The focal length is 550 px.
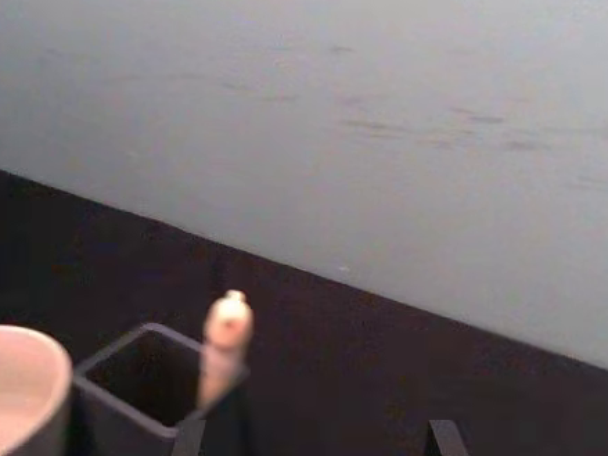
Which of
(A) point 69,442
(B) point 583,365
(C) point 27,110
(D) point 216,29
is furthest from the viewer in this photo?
(C) point 27,110

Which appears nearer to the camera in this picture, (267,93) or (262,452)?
(262,452)

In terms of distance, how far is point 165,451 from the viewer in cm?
20.6

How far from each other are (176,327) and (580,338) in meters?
0.338

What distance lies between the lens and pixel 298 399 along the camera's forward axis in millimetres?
398

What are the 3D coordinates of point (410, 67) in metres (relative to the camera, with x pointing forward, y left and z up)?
(0.438, -0.083, 0.125)

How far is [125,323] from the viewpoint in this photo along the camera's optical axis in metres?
0.472

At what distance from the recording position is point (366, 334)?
463 millimetres

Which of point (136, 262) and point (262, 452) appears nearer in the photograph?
point (262, 452)

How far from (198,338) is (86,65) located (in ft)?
1.227

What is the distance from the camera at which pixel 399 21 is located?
1.408ft

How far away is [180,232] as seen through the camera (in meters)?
0.632

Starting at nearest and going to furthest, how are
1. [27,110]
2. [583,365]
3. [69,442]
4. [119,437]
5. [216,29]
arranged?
[119,437] → [69,442] → [583,365] → [216,29] → [27,110]

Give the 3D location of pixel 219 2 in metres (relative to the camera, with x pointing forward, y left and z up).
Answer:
(0.510, 0.078, 0.206)

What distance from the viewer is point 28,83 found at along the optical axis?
71.2 centimetres

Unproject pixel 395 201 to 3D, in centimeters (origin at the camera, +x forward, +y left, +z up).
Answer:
(48.8, -8.1, 2.3)

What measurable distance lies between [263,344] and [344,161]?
179 millimetres

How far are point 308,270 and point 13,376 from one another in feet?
0.991

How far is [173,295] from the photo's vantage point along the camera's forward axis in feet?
1.677

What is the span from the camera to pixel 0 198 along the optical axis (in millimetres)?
723

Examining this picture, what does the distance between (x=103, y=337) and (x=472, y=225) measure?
12.81 inches

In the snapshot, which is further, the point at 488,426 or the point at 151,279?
the point at 151,279

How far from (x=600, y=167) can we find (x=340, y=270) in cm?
25.1
